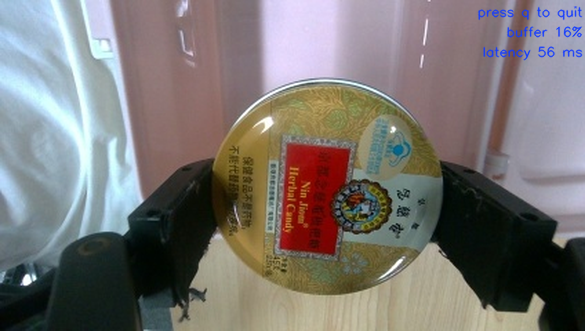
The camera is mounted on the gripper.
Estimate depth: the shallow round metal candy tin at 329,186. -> around 0.085 m
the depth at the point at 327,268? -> around 0.092 m
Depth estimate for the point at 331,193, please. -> around 0.086 m
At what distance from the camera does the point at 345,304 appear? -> around 0.312 m
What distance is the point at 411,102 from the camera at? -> around 0.242 m
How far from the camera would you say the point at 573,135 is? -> around 0.243 m
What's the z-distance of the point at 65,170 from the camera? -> around 0.277 m
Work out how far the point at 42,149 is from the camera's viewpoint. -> around 0.267 m
